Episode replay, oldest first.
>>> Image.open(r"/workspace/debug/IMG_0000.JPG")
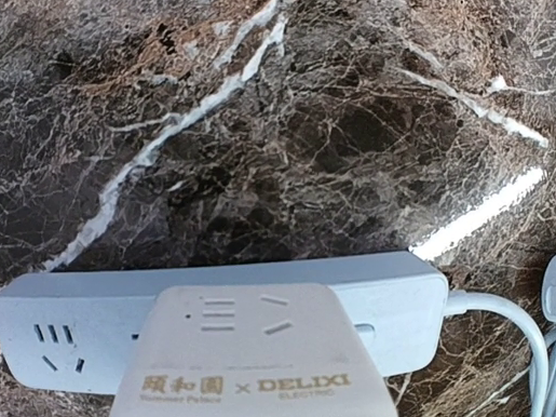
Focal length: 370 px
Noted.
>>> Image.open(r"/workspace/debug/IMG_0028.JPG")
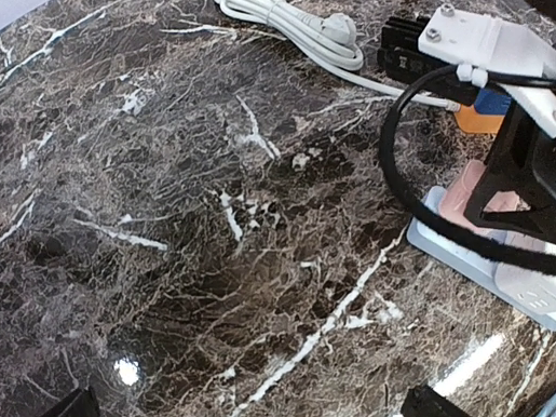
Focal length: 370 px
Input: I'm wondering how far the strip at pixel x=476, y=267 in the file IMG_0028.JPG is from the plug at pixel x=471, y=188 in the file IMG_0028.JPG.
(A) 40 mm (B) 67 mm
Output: B
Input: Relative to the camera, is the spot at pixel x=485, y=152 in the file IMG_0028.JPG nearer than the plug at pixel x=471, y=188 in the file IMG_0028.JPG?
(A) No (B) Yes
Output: A
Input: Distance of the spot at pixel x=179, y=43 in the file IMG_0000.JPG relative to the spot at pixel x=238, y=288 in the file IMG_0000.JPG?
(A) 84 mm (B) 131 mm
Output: A
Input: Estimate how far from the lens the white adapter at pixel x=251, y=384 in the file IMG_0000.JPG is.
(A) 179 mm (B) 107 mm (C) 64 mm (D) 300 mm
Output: C
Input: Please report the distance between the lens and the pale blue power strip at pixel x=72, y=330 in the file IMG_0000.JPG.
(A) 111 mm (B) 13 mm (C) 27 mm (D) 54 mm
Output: A
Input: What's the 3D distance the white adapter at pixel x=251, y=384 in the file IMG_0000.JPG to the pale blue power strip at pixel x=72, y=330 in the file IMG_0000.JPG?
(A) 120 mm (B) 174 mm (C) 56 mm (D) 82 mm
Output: D
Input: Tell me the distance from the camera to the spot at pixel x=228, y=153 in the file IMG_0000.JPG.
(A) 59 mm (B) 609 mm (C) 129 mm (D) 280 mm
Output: C
